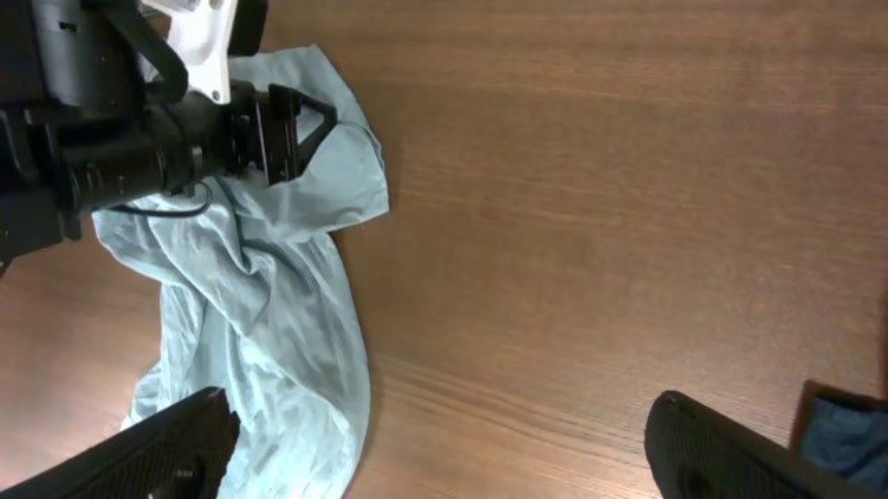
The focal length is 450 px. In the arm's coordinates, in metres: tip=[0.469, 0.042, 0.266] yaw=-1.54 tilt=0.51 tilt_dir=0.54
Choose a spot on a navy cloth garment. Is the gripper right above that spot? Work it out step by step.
Navy cloth garment: at (847, 431)
Spot straight below the gripper: (533, 295)
Offset right in the picture ≈ 0.205 m
Offset up in the picture ≈ -0.083 m
Picture right, in the arm's axes = (cos(yaw), sin(yaw)) = (cos(-1.54), sin(-1.54)) = (0.031, -1.000)
Picture up, in the arm's axes = (-sin(yaw), cos(yaw)) = (1.000, 0.031)
Move = offset right · picture right + offset up · picture up = 0.205 · (0.031, -1.000) + (-0.083) · (1.000, 0.031) = (-0.077, -0.208) m
New position = tip + move = (0.469, 0.042) + (-0.077, -0.208) = (0.392, -0.166) m
Length of the move = √((-0.077)² + (-0.208)²) = 0.222 m
Lined up (within 0.02 m)? 0.222 ≥ 0.02, so no
